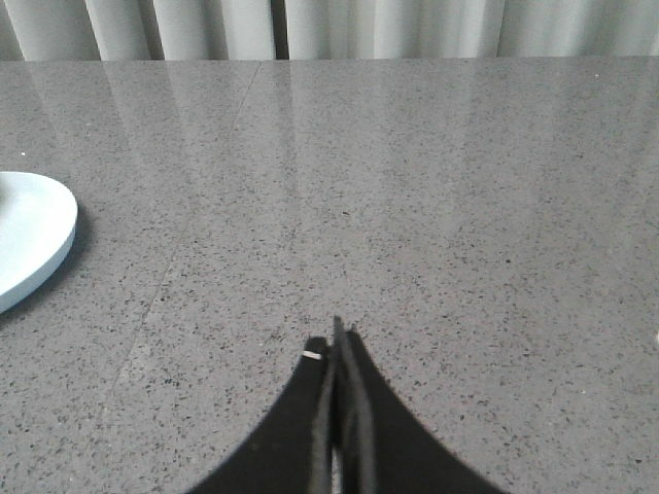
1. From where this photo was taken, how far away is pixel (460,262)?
About 35.0 cm.
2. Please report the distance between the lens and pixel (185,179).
44.9 cm or so.
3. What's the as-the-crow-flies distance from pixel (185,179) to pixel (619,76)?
That's roughly 51.9 cm.
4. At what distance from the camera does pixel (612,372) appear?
Maybe 27.6 cm.
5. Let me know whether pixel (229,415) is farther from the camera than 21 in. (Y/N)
N
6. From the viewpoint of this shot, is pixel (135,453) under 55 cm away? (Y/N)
Y
